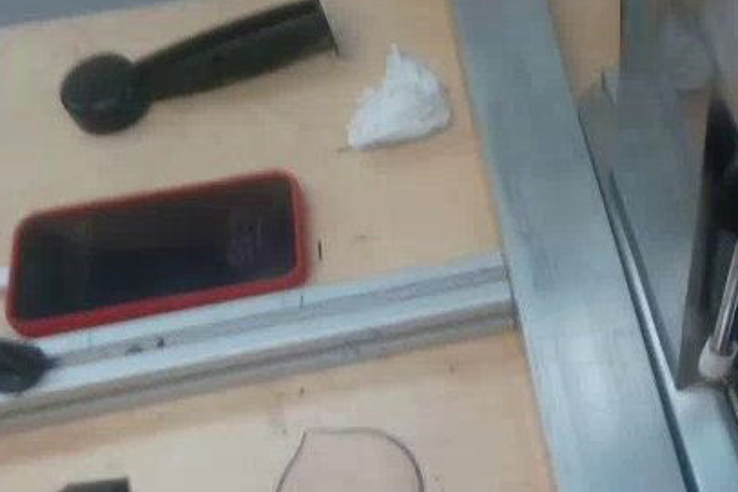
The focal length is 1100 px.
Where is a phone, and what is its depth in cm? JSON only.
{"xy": [158, 249], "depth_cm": 56.5}
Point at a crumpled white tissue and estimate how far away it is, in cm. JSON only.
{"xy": [398, 104], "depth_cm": 60.1}
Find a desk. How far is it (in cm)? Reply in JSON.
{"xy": [194, 431], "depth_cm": 52.6}
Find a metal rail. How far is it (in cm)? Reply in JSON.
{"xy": [557, 285], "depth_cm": 50.0}
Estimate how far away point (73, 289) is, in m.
0.555
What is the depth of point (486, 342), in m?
0.544
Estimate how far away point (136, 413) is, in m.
0.534
